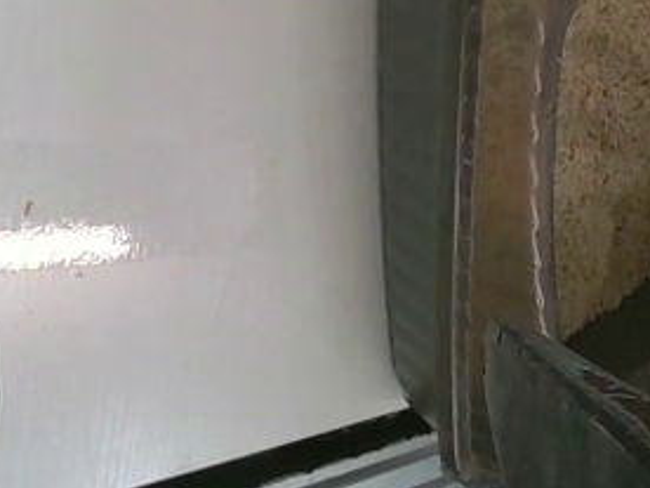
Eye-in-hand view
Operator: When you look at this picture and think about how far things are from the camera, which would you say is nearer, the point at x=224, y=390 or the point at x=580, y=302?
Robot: the point at x=224, y=390
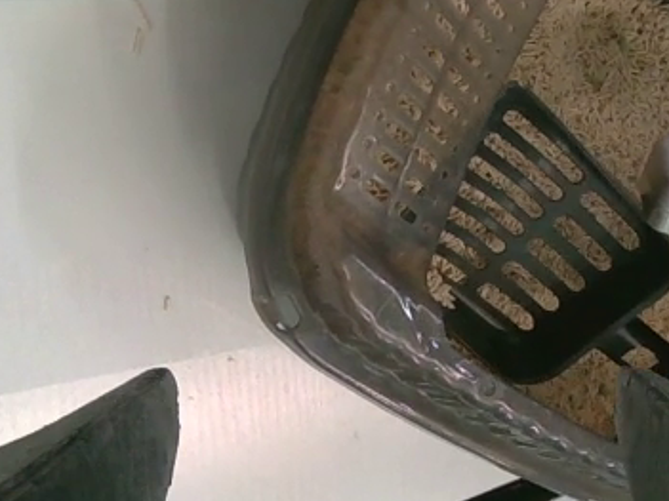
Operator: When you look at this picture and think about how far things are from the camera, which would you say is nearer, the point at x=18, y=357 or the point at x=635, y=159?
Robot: the point at x=18, y=357
